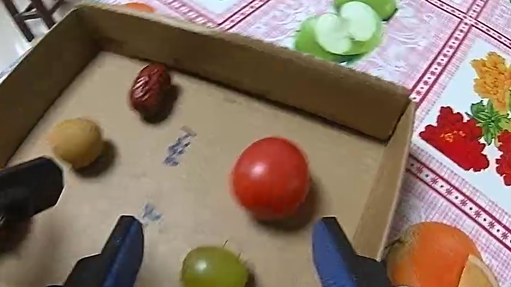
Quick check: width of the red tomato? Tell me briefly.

The red tomato: about 3.1 cm.

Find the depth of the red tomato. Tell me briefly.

Its depth is about 13.8 cm.

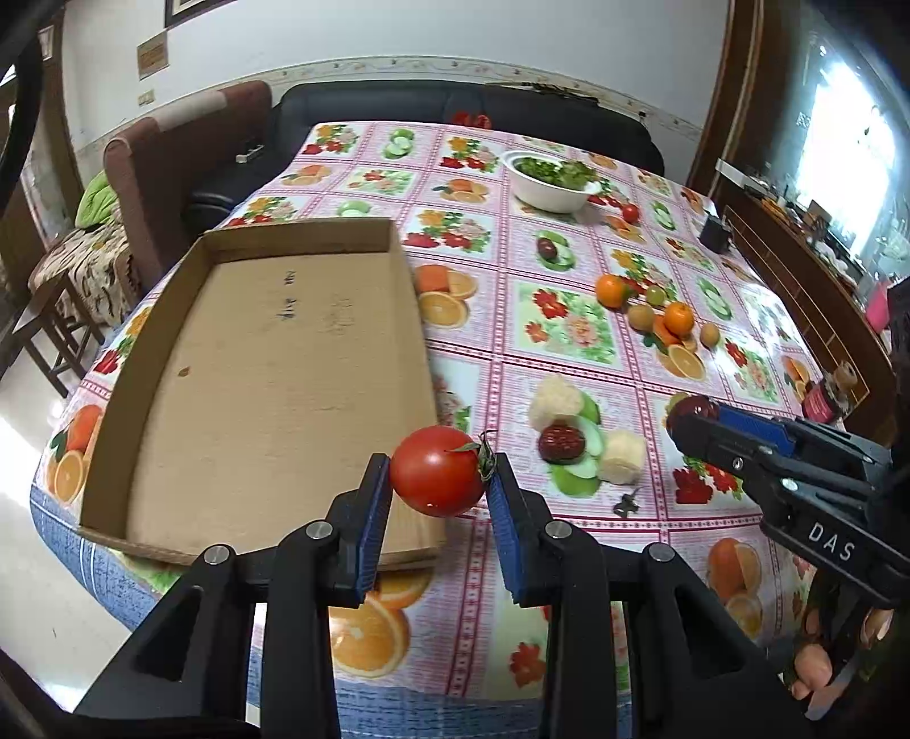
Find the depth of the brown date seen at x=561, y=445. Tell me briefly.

Its depth is about 20.0 cm.

